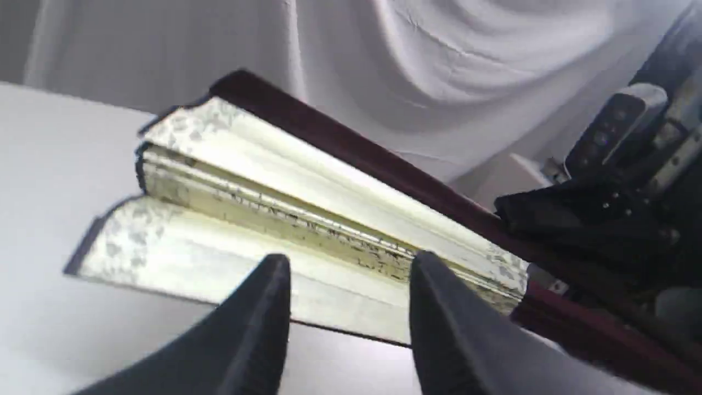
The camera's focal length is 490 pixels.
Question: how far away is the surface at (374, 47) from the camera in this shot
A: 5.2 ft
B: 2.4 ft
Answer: A

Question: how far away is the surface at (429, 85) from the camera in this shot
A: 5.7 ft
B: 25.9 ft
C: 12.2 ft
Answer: A

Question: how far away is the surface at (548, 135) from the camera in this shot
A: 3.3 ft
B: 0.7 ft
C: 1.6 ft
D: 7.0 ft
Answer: D

